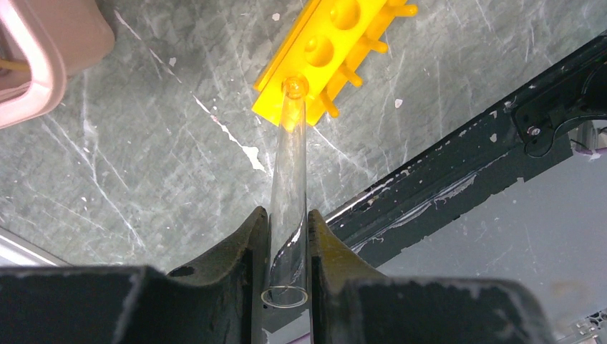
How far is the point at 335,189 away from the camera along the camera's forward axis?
39.5 centimetres

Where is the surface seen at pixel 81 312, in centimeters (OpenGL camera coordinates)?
(-2.3, -1.4, -3.1)

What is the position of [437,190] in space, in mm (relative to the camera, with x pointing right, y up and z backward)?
(178, -21, -406)

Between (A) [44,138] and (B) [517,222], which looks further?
(B) [517,222]

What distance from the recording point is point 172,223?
398mm

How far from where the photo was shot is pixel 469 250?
0.459 meters

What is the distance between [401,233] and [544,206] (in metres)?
0.207

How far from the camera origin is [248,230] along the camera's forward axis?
0.107 m

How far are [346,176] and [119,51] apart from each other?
27.9cm

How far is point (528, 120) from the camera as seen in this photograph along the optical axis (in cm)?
36.2

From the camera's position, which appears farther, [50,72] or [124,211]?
[124,211]

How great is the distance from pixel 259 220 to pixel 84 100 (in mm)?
305

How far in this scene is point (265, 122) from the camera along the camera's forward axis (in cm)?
34.7

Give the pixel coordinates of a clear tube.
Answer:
(289,172)

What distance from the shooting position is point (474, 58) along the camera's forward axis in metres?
0.332

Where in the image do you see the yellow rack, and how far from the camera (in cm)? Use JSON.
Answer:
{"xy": [343, 29], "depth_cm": 22.5}

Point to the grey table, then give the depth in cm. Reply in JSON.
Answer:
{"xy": [142, 143], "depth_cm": 34.5}

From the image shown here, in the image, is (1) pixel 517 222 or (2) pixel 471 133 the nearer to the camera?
(2) pixel 471 133

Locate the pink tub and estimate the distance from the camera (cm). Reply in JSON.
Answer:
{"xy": [43, 57], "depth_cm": 16.8}

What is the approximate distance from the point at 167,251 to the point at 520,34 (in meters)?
0.495

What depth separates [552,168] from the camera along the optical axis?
0.403 metres
